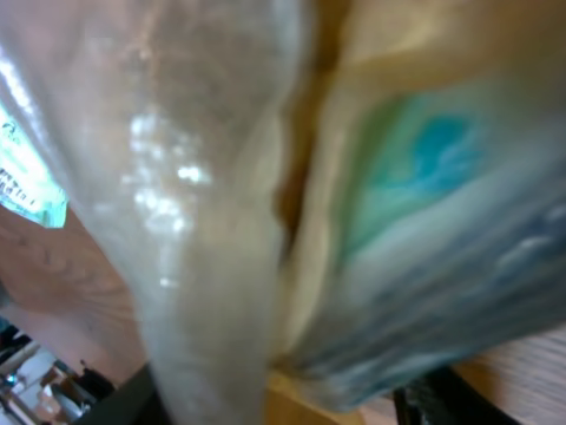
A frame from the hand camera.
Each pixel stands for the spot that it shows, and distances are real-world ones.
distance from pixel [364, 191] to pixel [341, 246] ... 11 mm
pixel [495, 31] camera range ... 65 mm
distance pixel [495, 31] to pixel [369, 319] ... 58 mm
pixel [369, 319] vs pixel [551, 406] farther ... Pixel [551, 406]
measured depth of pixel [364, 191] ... 73 mm
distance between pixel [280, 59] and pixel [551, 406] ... 116 mm
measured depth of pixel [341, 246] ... 74 mm
